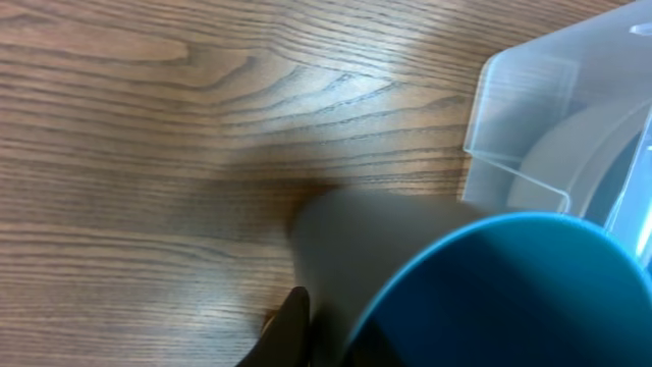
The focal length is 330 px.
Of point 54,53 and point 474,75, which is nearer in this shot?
point 54,53

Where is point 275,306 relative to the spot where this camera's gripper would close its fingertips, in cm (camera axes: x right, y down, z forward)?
(-3.8, 5.7, 15.1)

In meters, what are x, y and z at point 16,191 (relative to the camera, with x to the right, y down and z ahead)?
(-0.189, 0.004, 0.199)

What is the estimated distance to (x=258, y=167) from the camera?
0.22 metres

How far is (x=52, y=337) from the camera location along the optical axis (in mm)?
223

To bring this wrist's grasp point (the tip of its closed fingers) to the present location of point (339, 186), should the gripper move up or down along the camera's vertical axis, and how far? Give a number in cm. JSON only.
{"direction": "up", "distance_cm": 3.3}

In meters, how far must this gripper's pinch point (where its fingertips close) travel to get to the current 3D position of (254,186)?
0.14

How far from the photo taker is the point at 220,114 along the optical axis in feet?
0.69

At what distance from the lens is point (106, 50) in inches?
7.49

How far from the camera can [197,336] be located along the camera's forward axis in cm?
24.1

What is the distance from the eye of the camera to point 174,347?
0.789ft

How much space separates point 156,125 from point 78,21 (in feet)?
0.22

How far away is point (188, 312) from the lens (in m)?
0.24

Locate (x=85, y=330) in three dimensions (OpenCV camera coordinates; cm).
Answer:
(-16.8, 10.1, 22.6)

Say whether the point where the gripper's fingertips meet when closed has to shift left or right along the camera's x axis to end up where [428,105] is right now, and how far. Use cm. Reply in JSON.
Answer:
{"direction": "right", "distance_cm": 7.1}

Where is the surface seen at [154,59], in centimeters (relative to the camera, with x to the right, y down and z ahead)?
(-10.3, -7.4, 19.5)

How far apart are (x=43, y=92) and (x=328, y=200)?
0.18 meters

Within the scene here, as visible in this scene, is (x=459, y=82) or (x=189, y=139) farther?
(x=459, y=82)

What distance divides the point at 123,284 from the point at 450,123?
0.25 metres

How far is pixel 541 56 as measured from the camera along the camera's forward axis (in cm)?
20.5

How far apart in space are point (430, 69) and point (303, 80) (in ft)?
0.29

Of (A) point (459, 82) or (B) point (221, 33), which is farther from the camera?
(A) point (459, 82)

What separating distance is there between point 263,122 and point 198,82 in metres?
0.05

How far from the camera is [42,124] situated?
19.3cm

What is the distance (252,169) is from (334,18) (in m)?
0.11
